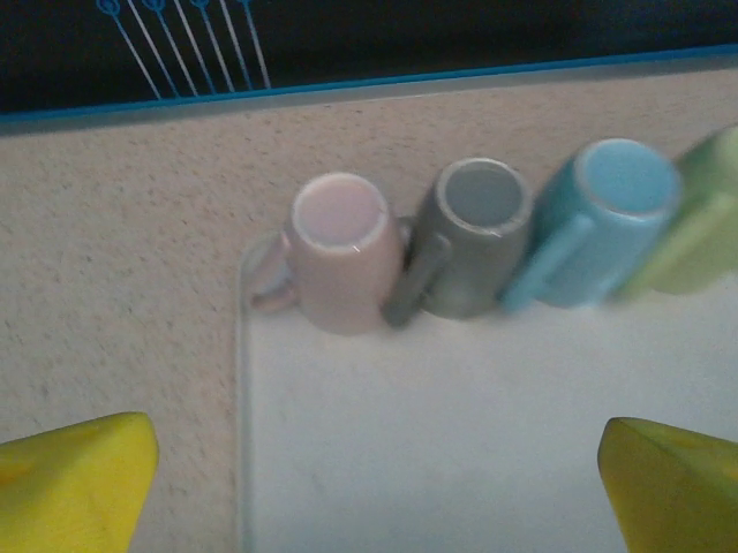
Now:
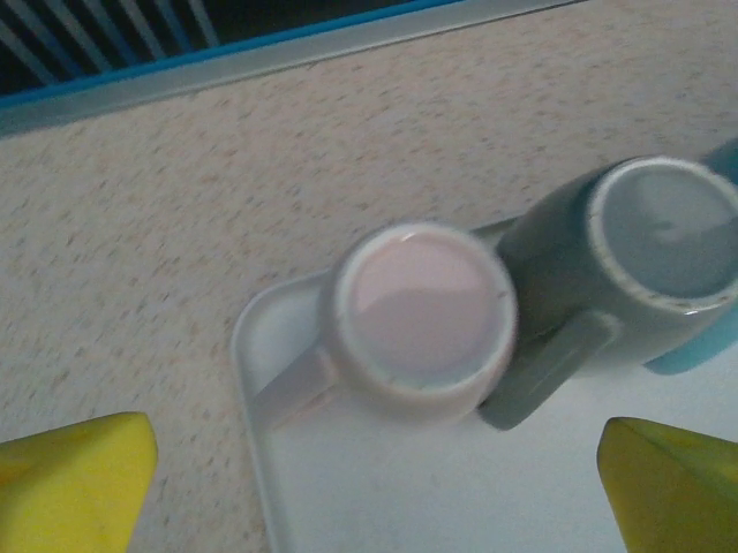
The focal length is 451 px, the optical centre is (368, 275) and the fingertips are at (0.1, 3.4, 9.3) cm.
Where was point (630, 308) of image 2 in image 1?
[451, 228]
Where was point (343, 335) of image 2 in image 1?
[293, 221]
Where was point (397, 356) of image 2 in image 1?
[320, 232]
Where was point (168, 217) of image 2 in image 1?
[216, 186]
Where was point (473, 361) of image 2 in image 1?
[359, 238]
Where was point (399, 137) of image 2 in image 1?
[377, 157]
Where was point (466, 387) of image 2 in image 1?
[353, 251]
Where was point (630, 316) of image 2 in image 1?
[452, 234]
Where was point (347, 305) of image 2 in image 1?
[297, 211]
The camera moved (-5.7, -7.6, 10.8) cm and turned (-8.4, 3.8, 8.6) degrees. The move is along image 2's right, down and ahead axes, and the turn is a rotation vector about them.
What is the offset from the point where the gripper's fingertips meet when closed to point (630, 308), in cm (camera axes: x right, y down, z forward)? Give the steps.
Match in image 1: (451, 228)
Lens distortion: small
Corrected for the turn = (451, 228) rotated by (8.4, -3.8, -8.6) degrees = (409, 151)
Shift in x = 409 − 630 = -221 px
Pixels from centre = 409 − 368 = 41 px
Depth = (focal length × move right − pixels from centre × move ahead) ÷ shift = (451 × (-5.7) − 41 × 10.8) ÷ (-221) = (-2570.7 − 442.8) ÷ (-221) = -3013.5 ÷ (-221) = 13.6 cm
Right of the camera = (x − centre x) × depth ÷ focal length = (630 − 368) × 13.6 ÷ 451 = 7.9 cm
Down from the camera = (y − centre y) × depth ÷ focal length = (308 − 275) × 13.6 ÷ 451 = 1.0 cm
From the fingertips = (right, down, depth) − fingertips = (7.9, 1.0, 13.6) − (0.1, 3.4, 9.3) = (7.8, -2.4, 4.3) cm
If I closed now, would that point be between the fingertips? no
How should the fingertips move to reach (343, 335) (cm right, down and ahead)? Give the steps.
Match in image 1: (293, 221)
Lens distortion: small
Corrected for the turn = (293, 221) rotated by (8.4, -3.8, -8.6) degrees = (247, 166)
Shift in y = 166 − 335 = -169 px
Pixels from centre = 166 − 275 = -109 px
Depth = (focal length × move down − pixels from centre × move ahead) ÷ shift = (451 × (-7.6) − (-109) × 10.8) ÷ (-169) = (-3427.6 − (-1177.2)) ÷ (-169) = -2250.4 ÷ (-169) = 13.3 cm
Right of the camera = (x − centre x) × depth ÷ focal length = (343 − 368) × 13.3 ÷ 451 = -0.7 cm
Down from the camera = (y − centre y) × depth ÷ focal length = (335 − 275) × 13.3 ÷ 451 = 1.8 cm
From the fingertips = (right, down, depth) − fingertips = (-0.7, 1.8, 13.3) − (0.1, 3.4, 9.3) = (-0.8, -1.6, 4.0) cm
If I closed now, would that point be between the fingertips? no
